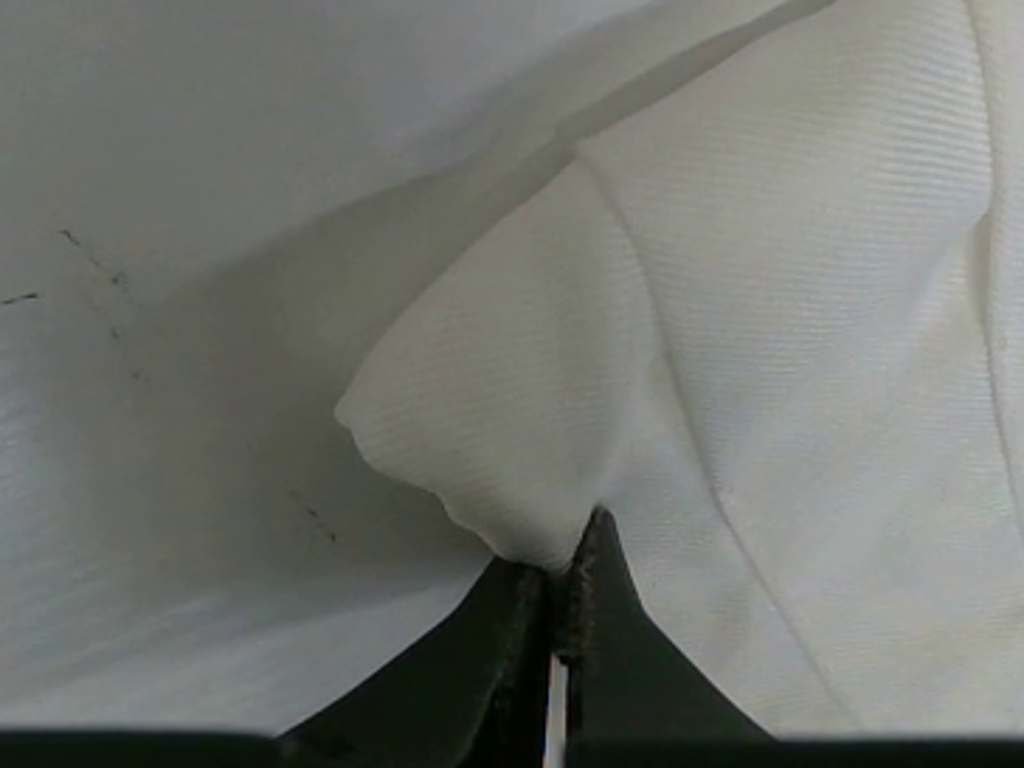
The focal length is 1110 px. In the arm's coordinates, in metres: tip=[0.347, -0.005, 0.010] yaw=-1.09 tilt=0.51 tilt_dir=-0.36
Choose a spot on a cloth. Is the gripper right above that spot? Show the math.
Cloth: at (1011, 353)
Spot straight below the gripper: (560, 526)
Offset right in the picture: about 0.065 m
Offset up in the picture: about 0.018 m
Picture right, in the arm's axes = (cos(yaw), sin(yaw)) = (cos(-1.09), sin(-1.09)) = (0.462, -0.887)
Picture up, in the arm's axes = (-sin(yaw), cos(yaw)) = (0.887, 0.462)
Move = offset right * picture right + offset up * picture up = 0.065 * (0.462, -0.887) + 0.018 * (0.887, 0.462) = (0.046, -0.049) m
New position = tip + move = (0.347, -0.005) + (0.046, -0.049) = (0.393, -0.054) m
Length of the move = sqrt(0.046^2 + (-0.049)^2) = 0.067 m
Lined up (within 0.02 m)? 0.067 >= 0.02, so no
